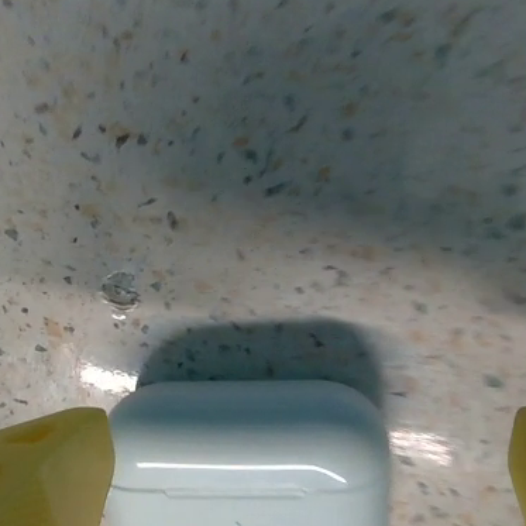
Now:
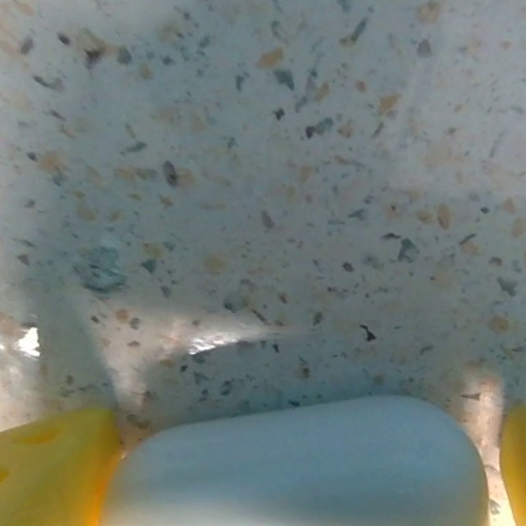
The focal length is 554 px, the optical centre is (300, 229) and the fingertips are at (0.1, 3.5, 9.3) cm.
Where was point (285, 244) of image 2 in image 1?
[253, 272]
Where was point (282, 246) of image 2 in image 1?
[251, 273]
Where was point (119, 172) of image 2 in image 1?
[136, 219]
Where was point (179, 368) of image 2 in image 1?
[177, 365]
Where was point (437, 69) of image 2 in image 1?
[357, 149]
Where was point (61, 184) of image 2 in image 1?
[96, 226]
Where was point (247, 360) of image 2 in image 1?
[226, 359]
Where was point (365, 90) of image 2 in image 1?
[307, 164]
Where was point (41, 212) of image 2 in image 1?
[82, 246]
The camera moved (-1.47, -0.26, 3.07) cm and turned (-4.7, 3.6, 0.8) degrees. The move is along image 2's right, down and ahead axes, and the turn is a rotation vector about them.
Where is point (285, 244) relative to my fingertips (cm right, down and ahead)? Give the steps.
In image 1: (253, 272)
Lens distortion: small
Without the rotation = (253, 272) rotated by (4.7, -3.6, -0.8) degrees = (218, 228)
Disparity in x = 218 − 285 = -67 px
Pixels from centre = 218 − 300 = -82 px
Depth = (focal length × move right − pixels from centre × move ahead) ÷ disparity = (554 × (-1.47) − (-82) × 3.07) ÷ (-67) = (-814.38 − (-251.74)) ÷ (-67) = -562.64 ÷ (-67) = 8.4 cm
Right of the camera = (x − centre x) × depth ÷ focal length = (285 − 300) × 8.4 ÷ 554 = -0.2 cm
Down from the camera = (y − centre y) × depth ÷ focal length = (244 − 229) × 8.4 ÷ 554 = 0.2 cm
From the fingertips = (right, down, depth) − fingertips = (-0.2, 0.2, 8.4) − (0.1, 3.5, 9.3) = (-0.3, -3.3, -0.9) cm
Between the fingers? no
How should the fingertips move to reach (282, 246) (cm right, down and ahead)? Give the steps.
In image 1: (251, 273)
Lens distortion: small
Without the rotation = (251, 273) rotated by (4.7, -3.6, -0.8) degrees = (216, 229)
Disparity in x = 216 − 282 = -66 px
Pixels from centre = 216 − 300 = -84 px
Depth = (focal length × move right − pixels from centre × move ahead) ÷ disparity = (554 × (-1.47) − (-84) × 3.07) ÷ (-66) = (-814.38 − (-257.88)) ÷ (-66) = -556.5 ÷ (-66) = 8.4 cm
Right of the camera = (x − centre x) × depth ÷ focal length = (282 − 300) × 8.4 ÷ 554 = -0.3 cm
Down from the camera = (y − centre y) × depth ÷ focal length = (246 − 229) × 8.4 ÷ 554 = 0.3 cm
From the fingertips = (right, down, depth) − fingertips = (-0.3, 0.3, 8.4) − (0.1, 3.5, 9.3) = (-0.4, -3.2, -0.9) cm
Between the fingers? no
